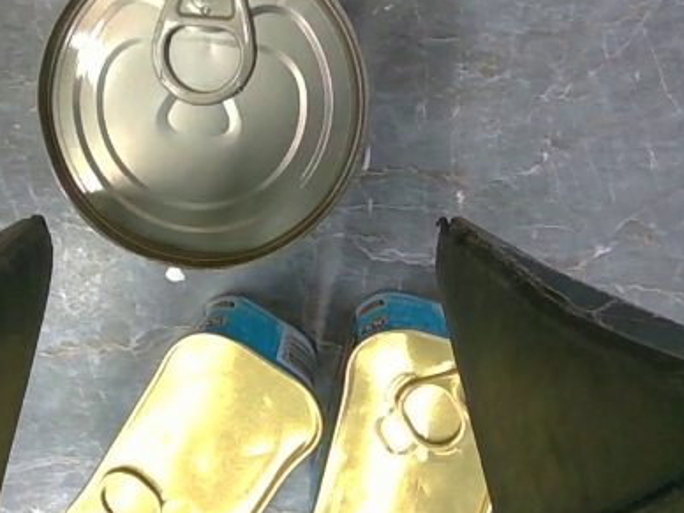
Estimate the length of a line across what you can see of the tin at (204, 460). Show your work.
Actual size ≈ 5.2 cm
Edge pixels: (131, 414), (266, 500)
Size in pixels = sqrt((266 - 131)^2 + (500 - 414)^2) = 160 px
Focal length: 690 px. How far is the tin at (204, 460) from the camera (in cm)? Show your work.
Depth = focal length * actual size / size in pixels = 690 * 5.2 / 160 = 22.4 cm
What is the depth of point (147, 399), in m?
0.224
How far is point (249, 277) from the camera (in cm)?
26.4
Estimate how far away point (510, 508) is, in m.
0.110
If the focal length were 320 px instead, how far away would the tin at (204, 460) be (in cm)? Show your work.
Depth = focal length * actual size / size in pixels = 320 * 5.2 / 160 = 10.4 cm
